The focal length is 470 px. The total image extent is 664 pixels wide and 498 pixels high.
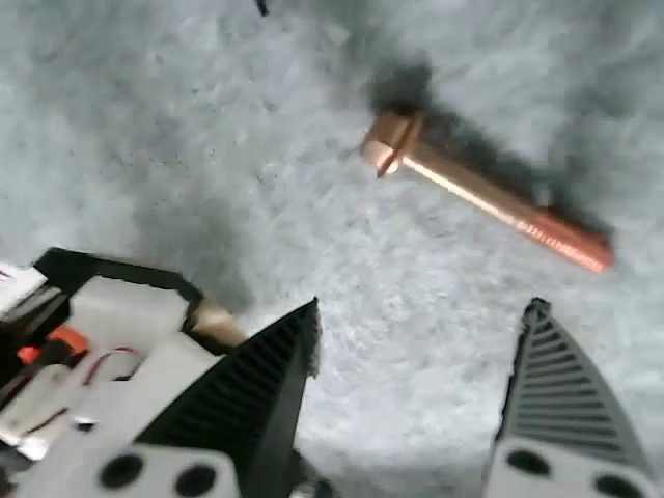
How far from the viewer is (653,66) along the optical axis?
109 mm

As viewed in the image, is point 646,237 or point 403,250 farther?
point 403,250

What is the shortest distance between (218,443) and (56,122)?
159 mm

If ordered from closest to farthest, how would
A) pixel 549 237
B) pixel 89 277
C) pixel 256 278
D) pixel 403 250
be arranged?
pixel 549 237 < pixel 403 250 < pixel 256 278 < pixel 89 277

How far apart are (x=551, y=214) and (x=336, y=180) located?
0.219 ft

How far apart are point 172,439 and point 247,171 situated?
4.04 inches

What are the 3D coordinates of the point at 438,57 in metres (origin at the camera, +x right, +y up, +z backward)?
(0.028, 0.050, -0.123)

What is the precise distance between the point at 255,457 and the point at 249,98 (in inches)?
4.14

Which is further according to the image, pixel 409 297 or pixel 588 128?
pixel 409 297

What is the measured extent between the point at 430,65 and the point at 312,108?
0.119 feet

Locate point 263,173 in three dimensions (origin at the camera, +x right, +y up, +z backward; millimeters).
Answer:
(-24, 26, -163)

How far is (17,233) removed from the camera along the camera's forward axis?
251mm

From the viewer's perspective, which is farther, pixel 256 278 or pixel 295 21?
pixel 256 278

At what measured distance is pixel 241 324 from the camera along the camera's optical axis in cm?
23.8

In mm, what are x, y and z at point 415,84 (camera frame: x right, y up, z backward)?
(23, 45, -129)

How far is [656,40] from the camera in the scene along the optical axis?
105mm

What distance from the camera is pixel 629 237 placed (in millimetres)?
138

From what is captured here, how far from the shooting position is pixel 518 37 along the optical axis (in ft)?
0.375

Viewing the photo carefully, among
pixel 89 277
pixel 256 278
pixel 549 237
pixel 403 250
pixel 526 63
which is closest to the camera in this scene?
pixel 526 63

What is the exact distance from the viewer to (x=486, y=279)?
0.550 feet

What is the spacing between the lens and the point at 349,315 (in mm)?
208

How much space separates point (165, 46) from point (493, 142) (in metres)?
0.104

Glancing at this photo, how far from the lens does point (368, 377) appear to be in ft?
0.768
